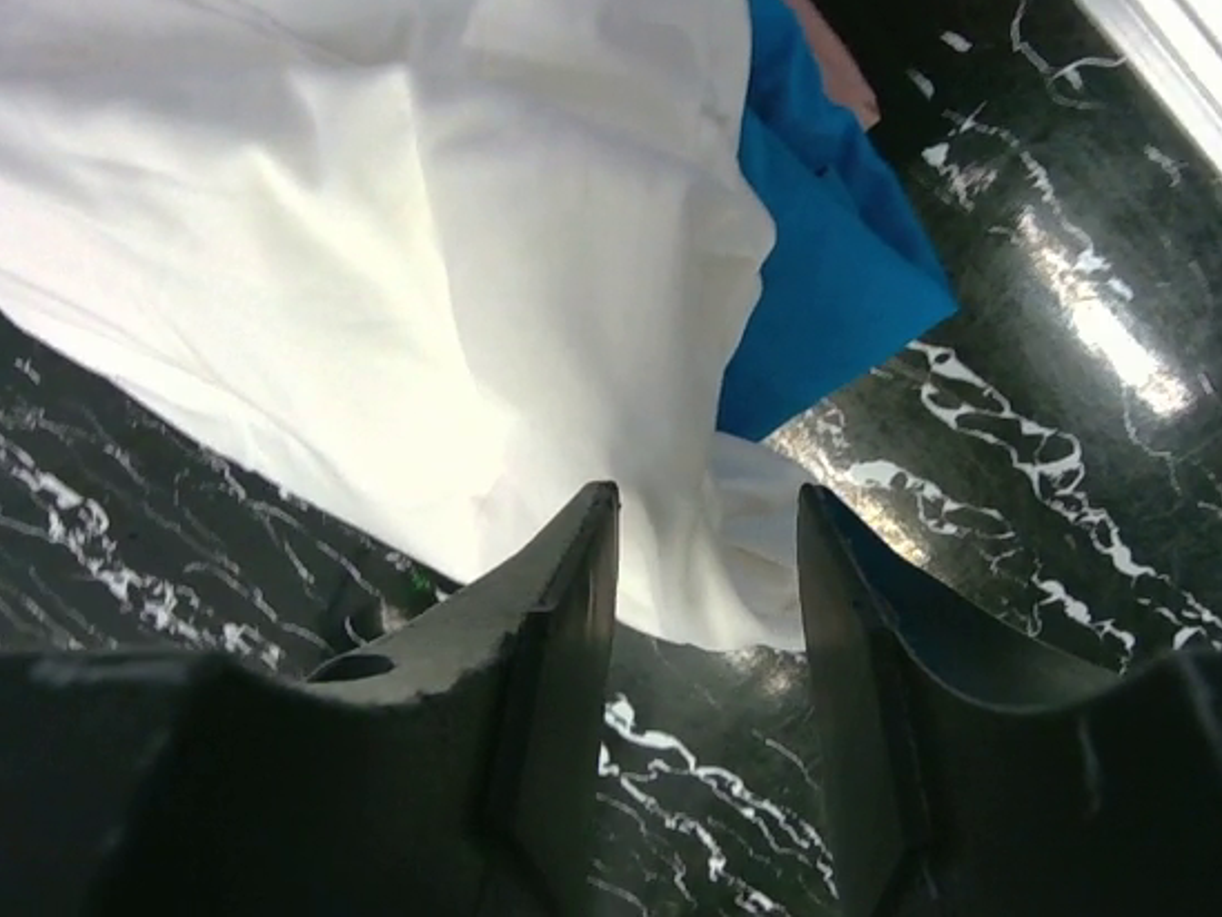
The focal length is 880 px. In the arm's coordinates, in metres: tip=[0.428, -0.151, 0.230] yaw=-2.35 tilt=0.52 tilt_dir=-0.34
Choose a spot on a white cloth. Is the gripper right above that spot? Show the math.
White cloth: pixel (368, 181)
Spot straight below the gripper: (786, 346)
Offset right in the image: about -0.067 m
Offset up in the image: about 0.051 m
Image right, in the arm's axes = (cos(yaw), sin(yaw)) = (cos(-2.35), sin(-2.35)) = (-0.703, -0.711)
Image up, in the arm's axes = (-sin(yaw), cos(yaw)) = (0.711, -0.703)
Move = offset right * image right + offset up * image up = -0.067 * (-0.703, -0.711) + 0.051 * (0.711, -0.703) = (0.083, 0.012) m
Goal = tip + move = (0.428, -0.151) + (0.083, 0.012) = (0.511, -0.139) m
Distance to move = sqrt(0.083^2 + 0.012^2) = 0.084 m
Lined up (within 0.02 m)? 0.084 >= 0.02, so no
